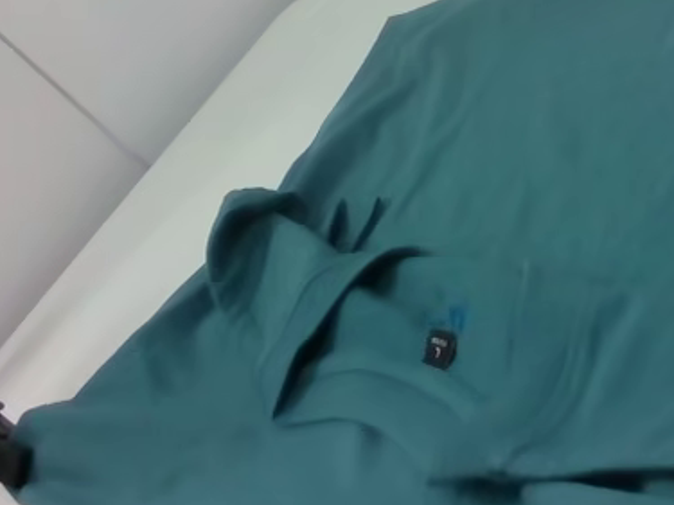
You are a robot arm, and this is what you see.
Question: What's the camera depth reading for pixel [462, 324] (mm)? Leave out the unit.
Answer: 414

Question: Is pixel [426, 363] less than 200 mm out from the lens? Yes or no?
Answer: no

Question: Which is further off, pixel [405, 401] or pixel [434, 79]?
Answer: pixel [434, 79]

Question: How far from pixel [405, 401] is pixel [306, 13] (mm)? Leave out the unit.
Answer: 655

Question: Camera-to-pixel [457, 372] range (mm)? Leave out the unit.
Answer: 396

